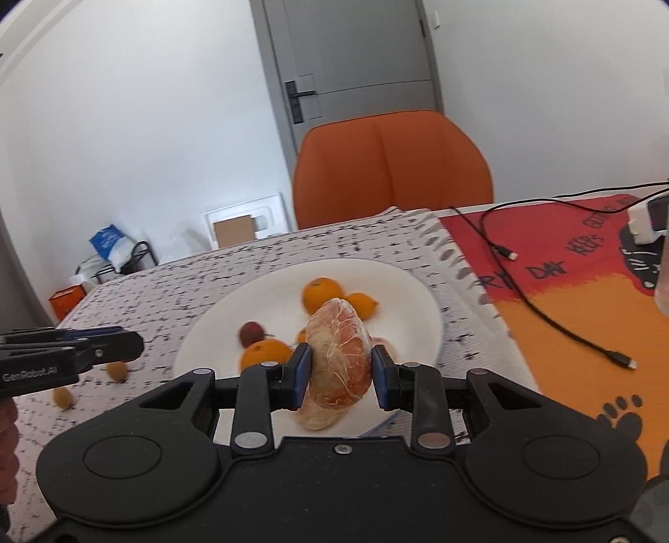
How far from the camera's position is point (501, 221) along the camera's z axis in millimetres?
407

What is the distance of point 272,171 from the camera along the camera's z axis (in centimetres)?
159.6

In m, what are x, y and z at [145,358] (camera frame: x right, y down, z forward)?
(-0.212, 0.089, 0.276)

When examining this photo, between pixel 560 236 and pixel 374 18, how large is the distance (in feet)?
5.076

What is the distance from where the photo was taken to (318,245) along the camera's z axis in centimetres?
42.2

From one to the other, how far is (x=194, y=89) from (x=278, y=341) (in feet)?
5.629

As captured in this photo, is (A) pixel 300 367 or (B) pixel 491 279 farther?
(B) pixel 491 279

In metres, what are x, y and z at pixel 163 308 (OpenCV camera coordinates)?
(-0.236, 0.043, 0.358)

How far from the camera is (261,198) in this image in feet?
5.426

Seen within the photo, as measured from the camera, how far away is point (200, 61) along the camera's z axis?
1.250 meters

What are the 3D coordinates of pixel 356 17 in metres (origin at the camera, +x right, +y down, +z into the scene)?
(0.066, -1.329, 1.195)

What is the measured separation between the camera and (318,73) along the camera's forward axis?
134.7 cm

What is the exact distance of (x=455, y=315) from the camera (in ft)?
0.822

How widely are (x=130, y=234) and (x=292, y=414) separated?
2.069 metres

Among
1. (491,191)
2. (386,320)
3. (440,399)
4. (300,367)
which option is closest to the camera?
(440,399)

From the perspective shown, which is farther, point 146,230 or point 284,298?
point 146,230

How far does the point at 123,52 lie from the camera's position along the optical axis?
1.116 metres

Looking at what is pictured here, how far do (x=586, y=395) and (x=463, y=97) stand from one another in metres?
1.417

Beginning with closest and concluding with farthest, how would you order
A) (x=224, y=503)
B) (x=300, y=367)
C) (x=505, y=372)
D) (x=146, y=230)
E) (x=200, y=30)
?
(x=224, y=503) → (x=300, y=367) → (x=505, y=372) → (x=200, y=30) → (x=146, y=230)

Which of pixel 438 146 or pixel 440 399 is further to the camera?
pixel 438 146

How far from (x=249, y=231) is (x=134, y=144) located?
0.928 m

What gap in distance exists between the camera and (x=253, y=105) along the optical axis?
1410 millimetres

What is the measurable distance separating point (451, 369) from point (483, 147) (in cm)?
124.4
